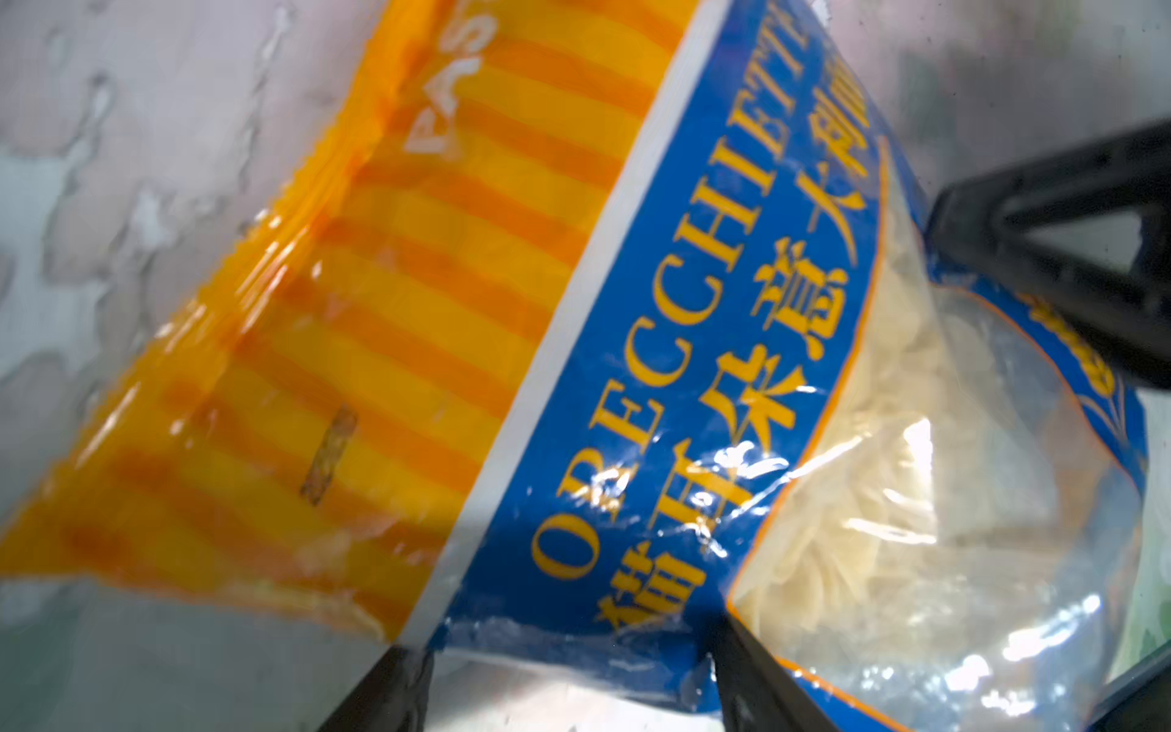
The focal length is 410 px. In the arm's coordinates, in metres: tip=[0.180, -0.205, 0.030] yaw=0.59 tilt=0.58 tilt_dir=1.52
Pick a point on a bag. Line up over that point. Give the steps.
Bag: at (583, 382)
Where the gripper would land: (534, 592)
Offset right in the image: about -0.006 m, ignoring height (the point only appears right of the landing spot because of the viewpoint)
Offset up in the image: about 0.054 m
Image right, in the arm's axes = (cos(yaw), sin(yaw)) = (cos(0.59), sin(0.59)) = (0.831, 0.556)
Image up, in the arm's axes = (-sin(yaw), cos(yaw)) = (-0.556, 0.831)
Move = offset right * image right + offset up * image up = -0.006 * (0.831, 0.556) + 0.054 * (-0.556, 0.831) = (-0.035, 0.042) m
Target = tip + move = (0.180, -0.205) + (-0.035, 0.042) = (0.145, -0.163) m
Length of the move = sqrt((-0.035)^2 + 0.042^2) = 0.055 m
Lined up already (within 0.02 m)? 0.055 >= 0.02, so no
